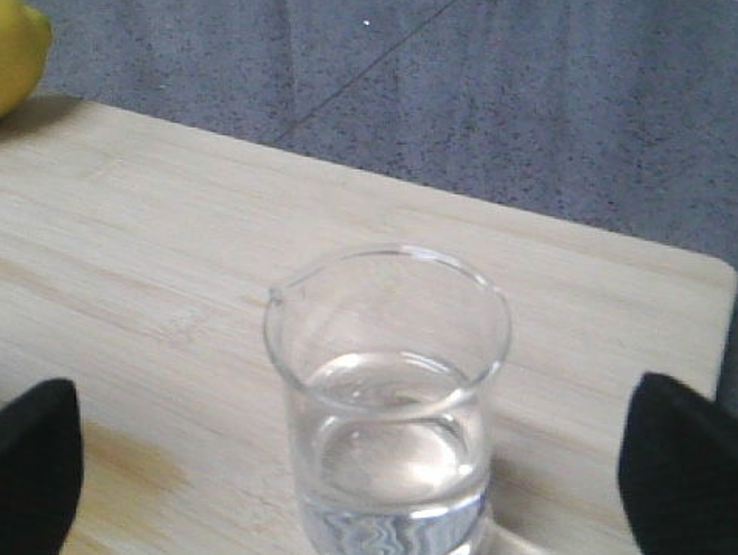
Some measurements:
Give the depth of the point at (x=442, y=543) relative to the camera.
=> 0.166 m
Which is farther away in this picture, the point at (x=502, y=252) or the point at (x=471, y=176)?
=> The point at (x=471, y=176)
Of the point at (x=236, y=212) and the point at (x=95, y=366), which is a longer way from the camera?
=> The point at (x=236, y=212)
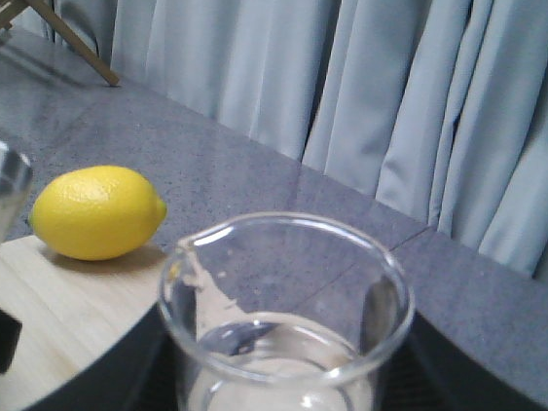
Give the depth of the point at (x=401, y=242) relative to the camera.
=> 0.521 m
Which is farther away in this picture, the point at (x=70, y=359) or the point at (x=172, y=264)?
=> The point at (x=70, y=359)
Of the point at (x=69, y=357) and the point at (x=453, y=228), which is a longer way from the camera?
=> The point at (x=453, y=228)
